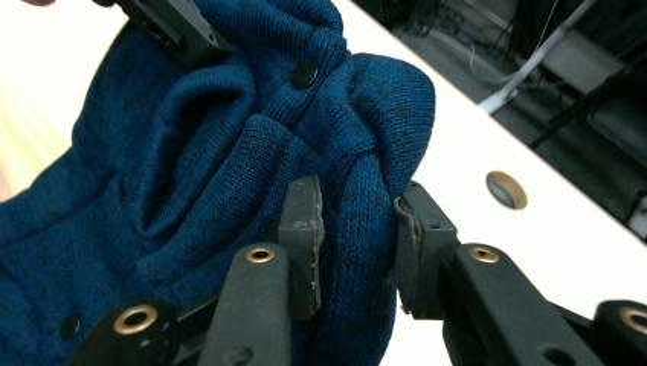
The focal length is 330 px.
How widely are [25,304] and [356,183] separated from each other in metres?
0.18

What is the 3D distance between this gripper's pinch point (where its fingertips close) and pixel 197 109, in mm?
76

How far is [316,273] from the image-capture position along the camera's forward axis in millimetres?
75

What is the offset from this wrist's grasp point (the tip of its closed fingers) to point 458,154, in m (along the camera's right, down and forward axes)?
(0.140, -0.037, 0.252)

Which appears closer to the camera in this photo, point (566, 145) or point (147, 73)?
point (147, 73)

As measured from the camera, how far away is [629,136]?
95.1 cm

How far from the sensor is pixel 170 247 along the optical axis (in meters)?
0.11

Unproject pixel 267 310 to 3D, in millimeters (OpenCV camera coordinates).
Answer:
(-9, 21, 54)

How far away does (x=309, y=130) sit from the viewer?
4.64 inches

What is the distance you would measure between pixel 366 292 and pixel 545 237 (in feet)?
1.08

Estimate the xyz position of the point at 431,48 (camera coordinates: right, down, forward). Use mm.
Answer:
(597, -744, 1824)

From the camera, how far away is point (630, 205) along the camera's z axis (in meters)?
1.52

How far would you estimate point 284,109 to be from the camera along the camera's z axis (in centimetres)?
12.7

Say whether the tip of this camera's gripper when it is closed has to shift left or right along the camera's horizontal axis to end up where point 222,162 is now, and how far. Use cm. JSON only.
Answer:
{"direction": "left", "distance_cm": 4.4}

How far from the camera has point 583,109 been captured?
1.02 m

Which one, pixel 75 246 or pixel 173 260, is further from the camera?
pixel 75 246

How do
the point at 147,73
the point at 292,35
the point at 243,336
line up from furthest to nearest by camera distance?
the point at 147,73 > the point at 292,35 > the point at 243,336

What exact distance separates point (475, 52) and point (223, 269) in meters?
2.18

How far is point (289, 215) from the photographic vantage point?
7.8 cm

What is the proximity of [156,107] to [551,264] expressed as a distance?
1.165ft

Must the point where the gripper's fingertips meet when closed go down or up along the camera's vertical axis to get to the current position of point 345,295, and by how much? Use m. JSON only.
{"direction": "down", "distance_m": 0.022}

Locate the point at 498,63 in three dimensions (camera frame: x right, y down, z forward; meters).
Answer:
(1.016, -0.692, 1.910)

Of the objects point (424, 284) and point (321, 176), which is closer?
point (424, 284)

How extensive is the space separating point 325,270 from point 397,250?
19 millimetres

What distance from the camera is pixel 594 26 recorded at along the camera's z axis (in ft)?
4.48

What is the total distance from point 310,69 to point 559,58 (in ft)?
5.51

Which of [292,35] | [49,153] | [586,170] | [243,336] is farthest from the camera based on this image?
[586,170]
